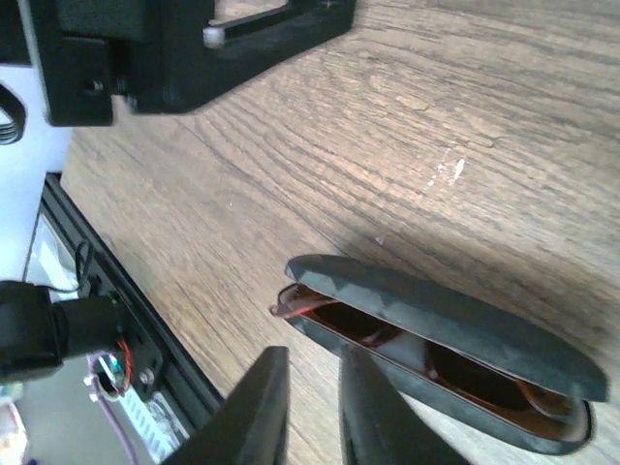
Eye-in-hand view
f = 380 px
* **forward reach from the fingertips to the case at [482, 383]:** 5 cm
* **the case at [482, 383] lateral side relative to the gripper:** right
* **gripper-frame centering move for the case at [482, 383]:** 8 cm to the right / 6 cm down
